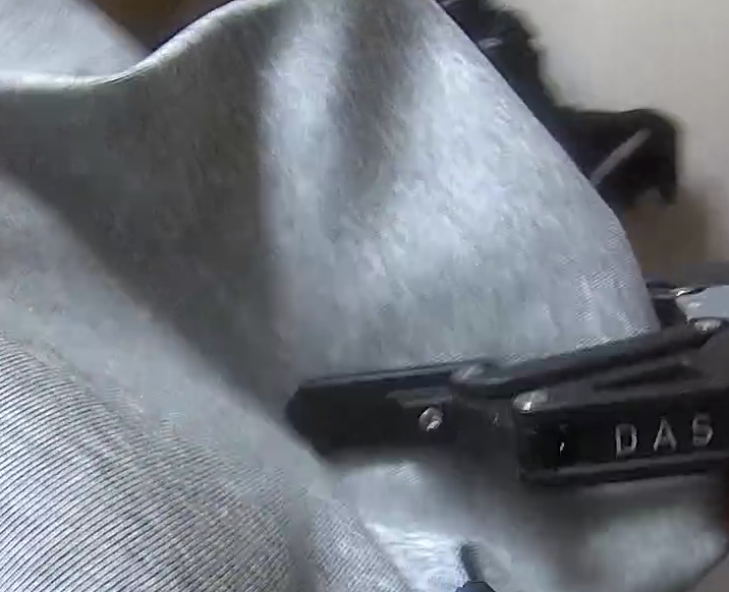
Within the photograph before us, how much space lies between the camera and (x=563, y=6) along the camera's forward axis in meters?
1.147

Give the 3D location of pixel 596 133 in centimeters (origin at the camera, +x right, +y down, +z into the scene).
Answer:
(31.5, -22.9, 100.1)

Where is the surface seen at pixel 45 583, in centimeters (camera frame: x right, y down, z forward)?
(-4.0, 3.5, 8.4)

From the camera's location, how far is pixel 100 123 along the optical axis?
16.4 cm

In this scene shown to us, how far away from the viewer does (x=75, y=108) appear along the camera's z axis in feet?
0.524

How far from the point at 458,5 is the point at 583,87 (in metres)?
0.284

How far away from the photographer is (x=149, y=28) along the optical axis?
1.209 m

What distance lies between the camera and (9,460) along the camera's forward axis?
0.093 metres

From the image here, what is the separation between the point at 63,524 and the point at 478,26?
1010mm

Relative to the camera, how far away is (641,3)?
3.616ft

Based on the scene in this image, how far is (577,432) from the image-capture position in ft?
0.464

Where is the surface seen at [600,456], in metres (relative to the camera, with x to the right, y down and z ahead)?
(0.046, 0.030, 0.142)

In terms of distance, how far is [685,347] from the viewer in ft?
0.498

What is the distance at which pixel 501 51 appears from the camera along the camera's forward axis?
985mm
